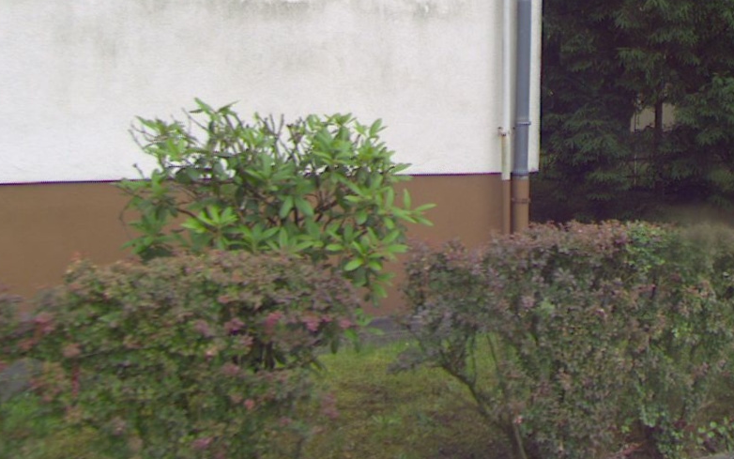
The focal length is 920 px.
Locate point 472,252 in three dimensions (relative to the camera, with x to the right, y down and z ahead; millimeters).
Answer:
(742, 149, 6476)

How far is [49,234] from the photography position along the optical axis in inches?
213

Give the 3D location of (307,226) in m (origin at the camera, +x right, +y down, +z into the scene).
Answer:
(-0.23, -0.02, 3.72)

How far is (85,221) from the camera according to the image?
18.0 feet

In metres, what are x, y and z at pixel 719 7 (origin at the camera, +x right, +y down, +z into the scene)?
(3.61, -2.16, 8.99)

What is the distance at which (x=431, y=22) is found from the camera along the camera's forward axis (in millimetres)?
6193

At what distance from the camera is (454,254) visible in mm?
6449

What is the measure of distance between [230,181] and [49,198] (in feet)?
6.70

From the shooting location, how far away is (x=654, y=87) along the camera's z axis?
9928 millimetres

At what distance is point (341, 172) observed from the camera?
12.5 ft

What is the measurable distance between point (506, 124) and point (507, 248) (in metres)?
0.84

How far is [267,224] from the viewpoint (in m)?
3.64

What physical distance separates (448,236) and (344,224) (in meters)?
2.77

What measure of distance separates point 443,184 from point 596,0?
5.56 meters

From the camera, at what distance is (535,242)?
8.63m

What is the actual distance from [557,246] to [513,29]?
269 cm

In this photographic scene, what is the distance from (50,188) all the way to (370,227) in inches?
95.3

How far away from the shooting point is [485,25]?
20.8 feet
